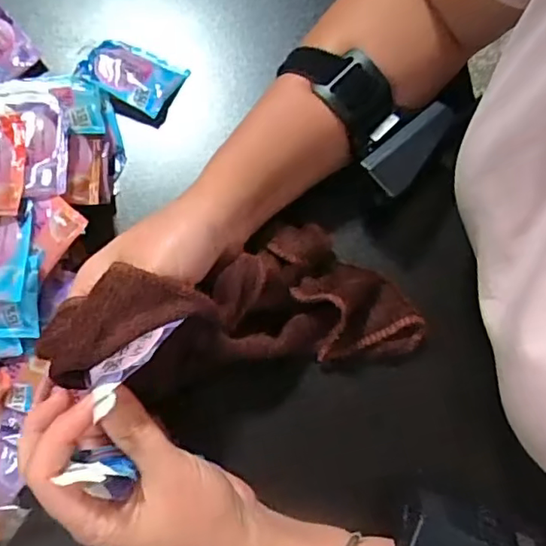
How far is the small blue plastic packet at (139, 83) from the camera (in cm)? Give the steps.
Opposite edges: (81, 60), (172, 101)
Real span ≈ 6.9 cm
Apparent span = √((172 − 81)² + (101 − 60)²) = 100 px
Focal length ≈ 560 px
Distance from the camera = focal length × real span ÷ apparent span = 560 × 6.9 ÷ 100 = 38.6 cm
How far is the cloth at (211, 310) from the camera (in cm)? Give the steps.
Opposite edges: (35, 351), (414, 308)
Real span ≈ 21.1 cm
Apparent span = √((414 − 35)² + (351 − 308)²) = 381 px
Distance from the camera = focal length × real span ÷ apparent span = 560 × 21.1 ÷ 381 = 31.0 cm
